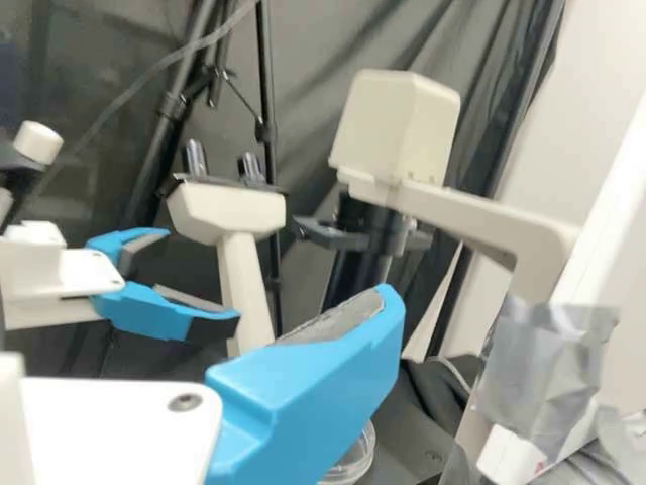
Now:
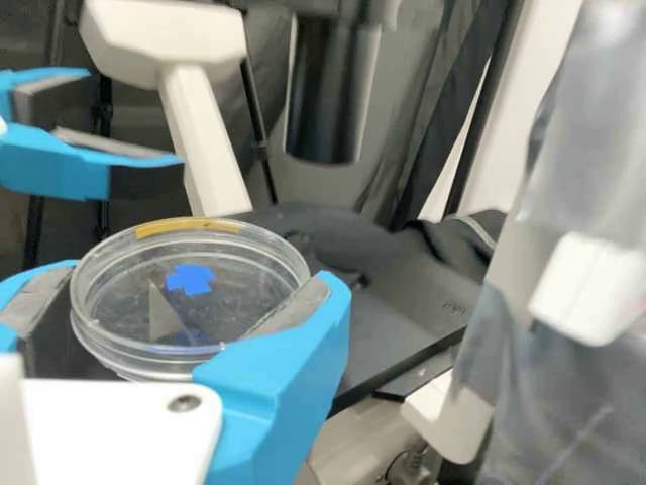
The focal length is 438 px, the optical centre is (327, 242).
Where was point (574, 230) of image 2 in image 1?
[498, 423]
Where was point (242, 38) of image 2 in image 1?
[283, 215]
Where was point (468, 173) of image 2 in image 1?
[449, 318]
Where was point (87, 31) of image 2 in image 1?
[174, 205]
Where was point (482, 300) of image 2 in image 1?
[452, 455]
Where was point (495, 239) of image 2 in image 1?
[471, 387]
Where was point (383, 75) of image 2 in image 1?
hidden
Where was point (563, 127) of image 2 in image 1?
[494, 362]
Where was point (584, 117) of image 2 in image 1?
[504, 360]
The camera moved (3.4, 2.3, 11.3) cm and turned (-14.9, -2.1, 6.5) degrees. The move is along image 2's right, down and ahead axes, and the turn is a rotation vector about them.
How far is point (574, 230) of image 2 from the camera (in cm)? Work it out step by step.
Match in image 1: (498, 423)
Lens distortion: small
Without the rotation = (498, 423) rotated by (14.9, 2.1, -6.5) degrees = (518, 282)
Shift in x = 518 - 574 = -56 px
Pixels from centre = 518 - 327 = 191 px
Depth = (focal length · move right - pixels from centre · move ahead) / shift = (438 · 3.4 - 191 · 11.3) / (-56) = (1489.2 - 2158.3) / (-56) = -669.1 / (-56) = 11.9 cm
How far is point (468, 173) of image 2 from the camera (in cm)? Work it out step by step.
Match in image 1: (449, 318)
Lens distortion: small
Without the rotation = (449, 318) rotated by (14.9, 2.1, -6.5) degrees = (467, 188)
Shift in y = 188 - 173 = 15 px
Pixels from centre = 188 - 242 = -54 px
Depth = (focal length · move down - pixels from centre · move ahead) / shift = (438 · 2.3 - (-54) · 11.3) / 15 = (1007.4 - (-610.2)) / 15 = 1617.6 / 15 = 107.8 cm
